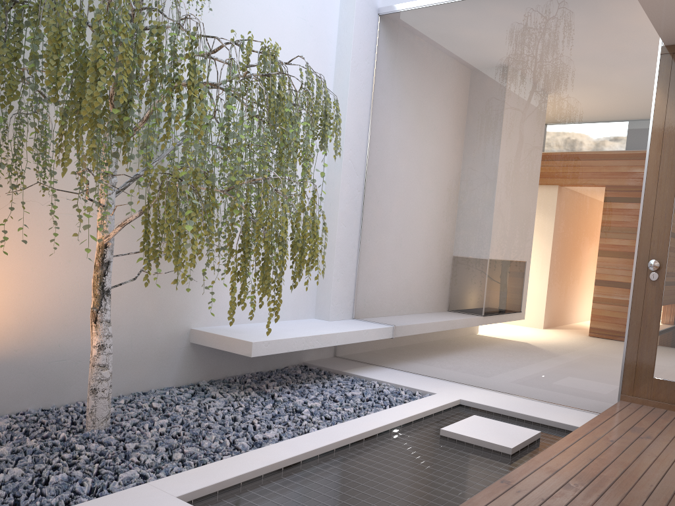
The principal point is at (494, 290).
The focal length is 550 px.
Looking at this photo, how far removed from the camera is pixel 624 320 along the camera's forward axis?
3.93 metres

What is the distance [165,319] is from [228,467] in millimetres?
1749

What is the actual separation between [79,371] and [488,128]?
10.6 ft

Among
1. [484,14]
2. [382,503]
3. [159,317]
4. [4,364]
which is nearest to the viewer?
[382,503]

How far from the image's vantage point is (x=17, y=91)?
2.16m

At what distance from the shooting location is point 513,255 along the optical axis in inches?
171

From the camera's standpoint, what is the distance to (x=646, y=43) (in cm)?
384

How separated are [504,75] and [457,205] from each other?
1.09 meters

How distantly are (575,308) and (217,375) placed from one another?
2.76 m

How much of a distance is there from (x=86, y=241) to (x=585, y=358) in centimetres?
333

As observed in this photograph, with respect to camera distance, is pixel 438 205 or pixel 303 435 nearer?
pixel 303 435

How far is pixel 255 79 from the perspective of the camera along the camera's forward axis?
2685 millimetres

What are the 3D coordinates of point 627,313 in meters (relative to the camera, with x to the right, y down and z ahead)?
(0.95, 0.17, 3.91)

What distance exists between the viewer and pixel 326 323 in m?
4.81

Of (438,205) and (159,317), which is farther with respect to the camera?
(438,205)

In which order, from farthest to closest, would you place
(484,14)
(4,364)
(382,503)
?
(484,14)
(4,364)
(382,503)

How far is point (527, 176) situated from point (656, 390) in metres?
1.87

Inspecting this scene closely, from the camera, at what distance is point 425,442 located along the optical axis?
3294 millimetres

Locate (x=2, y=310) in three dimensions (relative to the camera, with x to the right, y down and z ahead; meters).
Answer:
(-2.70, 0.11, 3.06)

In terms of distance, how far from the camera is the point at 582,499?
224 centimetres

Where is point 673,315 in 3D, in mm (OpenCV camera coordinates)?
(1226, 169, 3769)

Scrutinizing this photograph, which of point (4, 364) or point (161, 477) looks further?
point (4, 364)

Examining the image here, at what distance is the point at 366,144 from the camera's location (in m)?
5.08
